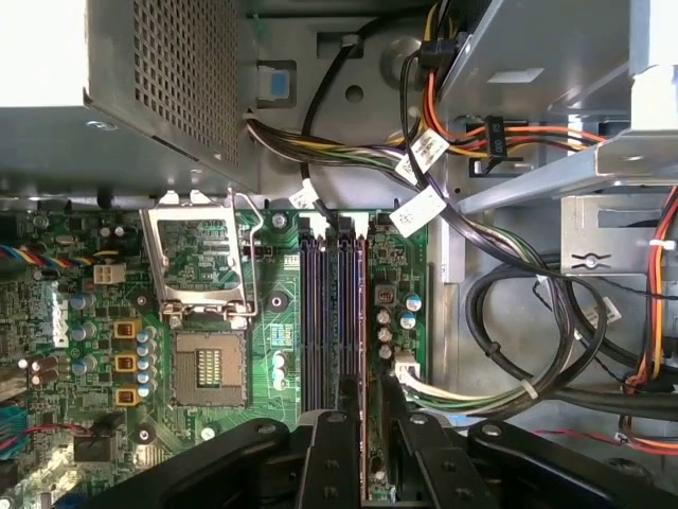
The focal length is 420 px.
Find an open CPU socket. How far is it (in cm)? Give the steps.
Pixel: (213, 366)
Endpoints: (210, 332), (210, 405)
Size in pixels = 405 - 332 = 73 px
Actual size ≈ 4.0 cm
Depth = focal length * actual size / size in pixels = 420 * 4.0 / 73 = 23.0 cm
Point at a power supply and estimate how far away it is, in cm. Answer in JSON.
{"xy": [160, 64], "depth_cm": 11.6}
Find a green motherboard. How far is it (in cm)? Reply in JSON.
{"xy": [96, 319], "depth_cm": 23.1}
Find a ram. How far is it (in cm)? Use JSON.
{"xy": [363, 319], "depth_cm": 21.2}
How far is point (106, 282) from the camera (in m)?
0.218
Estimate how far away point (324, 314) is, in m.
0.221
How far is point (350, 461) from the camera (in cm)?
8.9
